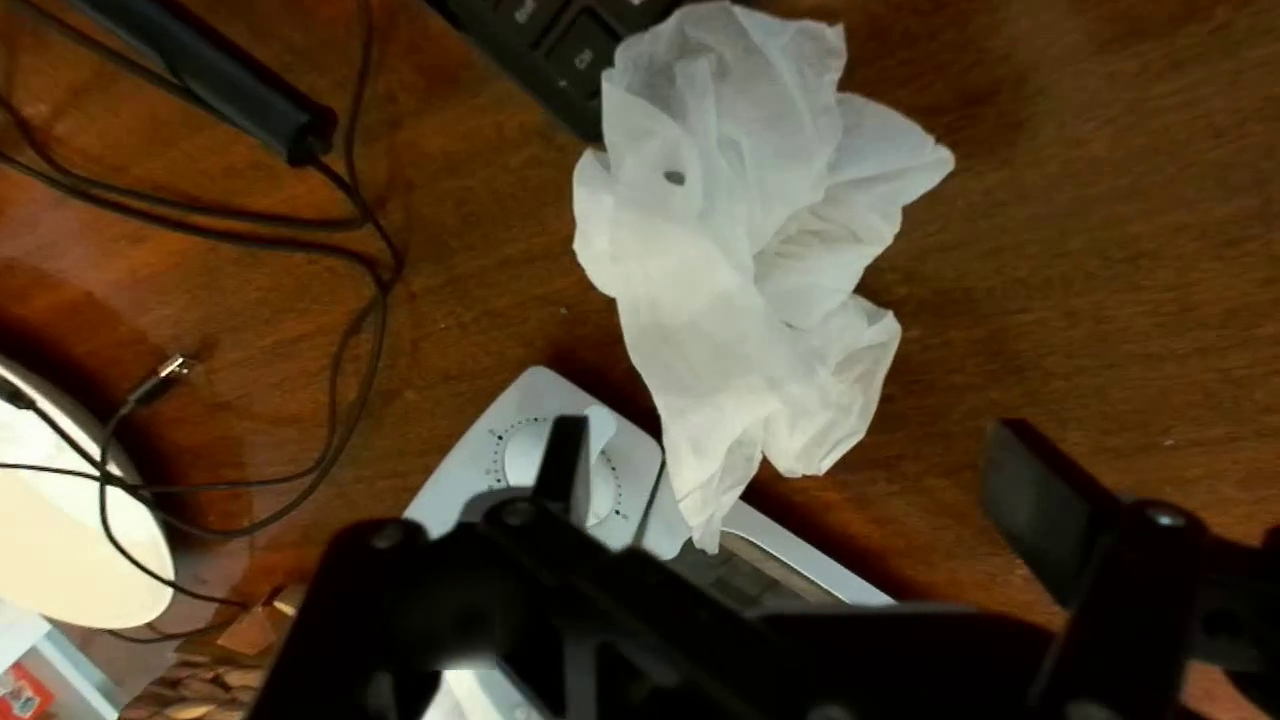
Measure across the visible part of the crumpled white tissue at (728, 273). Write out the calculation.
Physical size ≈ 11.1 cm
Edges: (575, 226), (900, 327)
Size in pixels = √((900 − 575)² + (327 − 226)²) = 340 px
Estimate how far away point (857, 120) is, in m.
0.212
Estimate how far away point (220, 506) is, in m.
0.402
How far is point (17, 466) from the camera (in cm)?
38.2
